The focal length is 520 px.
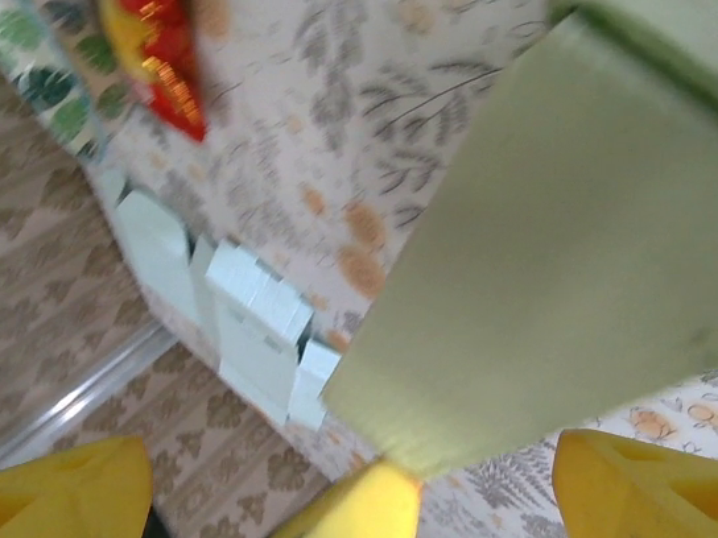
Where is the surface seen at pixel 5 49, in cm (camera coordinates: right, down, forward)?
(-23.8, -14.8, 33.6)

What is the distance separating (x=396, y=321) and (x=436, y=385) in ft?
0.059

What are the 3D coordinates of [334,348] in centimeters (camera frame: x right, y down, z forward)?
(-2.0, 6.4, 41.3)

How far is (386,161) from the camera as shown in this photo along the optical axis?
0.234 meters

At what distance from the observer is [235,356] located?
54.2cm

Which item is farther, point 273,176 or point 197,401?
point 197,401

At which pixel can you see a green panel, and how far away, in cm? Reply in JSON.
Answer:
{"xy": [568, 251], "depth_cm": 6.9}

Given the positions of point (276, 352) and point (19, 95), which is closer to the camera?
point (276, 352)

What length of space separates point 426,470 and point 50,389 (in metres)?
0.811

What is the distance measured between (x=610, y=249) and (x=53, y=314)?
77.7 cm

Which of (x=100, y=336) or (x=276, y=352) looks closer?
(x=276, y=352)

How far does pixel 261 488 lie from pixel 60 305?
1.301 feet

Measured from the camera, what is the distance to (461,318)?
93 millimetres

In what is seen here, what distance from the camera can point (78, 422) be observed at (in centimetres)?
80.9

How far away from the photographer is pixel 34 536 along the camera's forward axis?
0.061 meters

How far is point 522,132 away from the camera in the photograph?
62mm

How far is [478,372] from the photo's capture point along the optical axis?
0.100 meters

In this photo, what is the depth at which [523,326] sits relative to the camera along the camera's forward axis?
83mm
